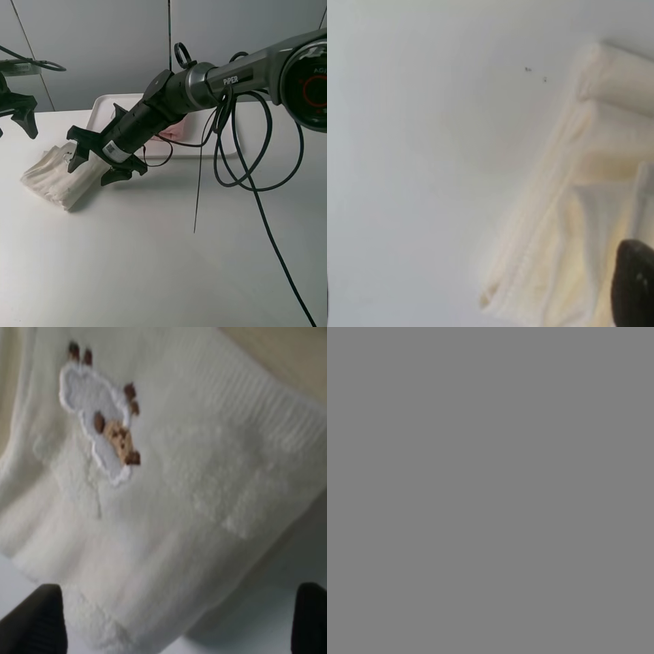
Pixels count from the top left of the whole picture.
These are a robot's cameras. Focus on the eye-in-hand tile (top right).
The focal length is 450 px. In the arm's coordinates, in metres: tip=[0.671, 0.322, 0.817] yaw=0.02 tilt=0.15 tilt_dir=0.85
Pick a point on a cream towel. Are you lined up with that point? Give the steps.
Cream towel: pixel (597, 216)
Going straight down, the gripper lands at: (441, 166)
Gap right in the image ≈ 0.070 m
Gap up in the image ≈ -0.023 m
Image right, in the arm's axes = (cos(yaw), sin(yaw)) = (cos(0.02), sin(0.02)) = (1.000, 0.020)
Image up, in the arm's axes = (-sin(yaw), cos(yaw)) = (-0.020, 1.000)
Move = gap right × image right + gap up × image up = 0.070 × (1.000, 0.020) + (-0.023) × (-0.020, 1.000) = (0.070, -0.022) m
New position = tip + move = (0.671, 0.322) + (0.070, -0.022) = (0.741, 0.300) m
Distance to move = √(0.070² + (-0.022)²) = 0.073 m
Lined up (within 0.02 m)? 0.073 ≥ 0.02, so no
